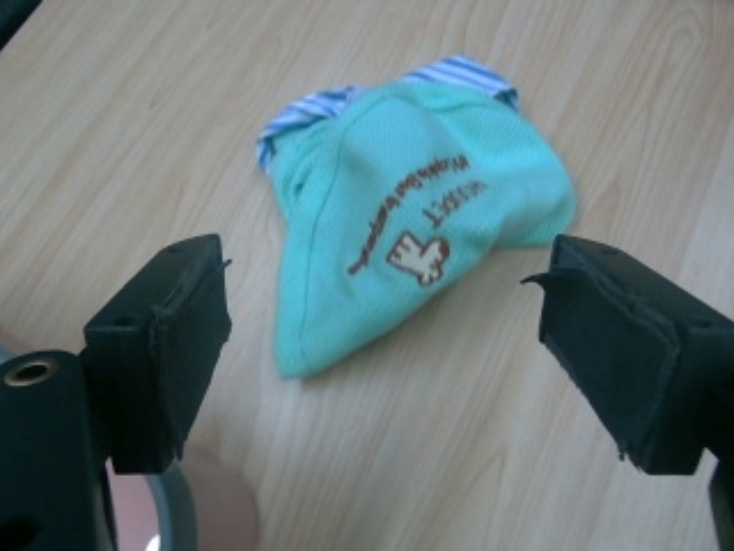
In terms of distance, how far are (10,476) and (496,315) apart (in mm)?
213

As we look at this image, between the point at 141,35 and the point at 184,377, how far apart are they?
38.0cm

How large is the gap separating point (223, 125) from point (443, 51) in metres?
0.147

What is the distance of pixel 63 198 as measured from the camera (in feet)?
1.071

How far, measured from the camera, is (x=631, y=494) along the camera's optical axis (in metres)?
0.203

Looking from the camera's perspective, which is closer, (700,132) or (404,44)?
(700,132)

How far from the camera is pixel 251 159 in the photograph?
1.004ft

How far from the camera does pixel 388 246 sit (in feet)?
0.705

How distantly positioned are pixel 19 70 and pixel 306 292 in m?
0.337

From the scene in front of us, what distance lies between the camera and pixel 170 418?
0.077m

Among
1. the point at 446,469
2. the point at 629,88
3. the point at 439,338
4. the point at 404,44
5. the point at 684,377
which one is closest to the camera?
the point at 684,377

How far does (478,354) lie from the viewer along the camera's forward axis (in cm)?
23.5

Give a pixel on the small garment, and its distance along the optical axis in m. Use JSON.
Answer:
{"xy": [414, 230], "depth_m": 0.211}

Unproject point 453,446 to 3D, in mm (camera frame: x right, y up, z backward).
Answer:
(38, -76, -223)

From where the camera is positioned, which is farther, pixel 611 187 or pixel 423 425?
pixel 611 187

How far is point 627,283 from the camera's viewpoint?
84 millimetres

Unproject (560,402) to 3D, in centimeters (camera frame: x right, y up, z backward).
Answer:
(8.5, -5.6, -22.1)

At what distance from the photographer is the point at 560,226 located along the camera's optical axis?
24.6 cm
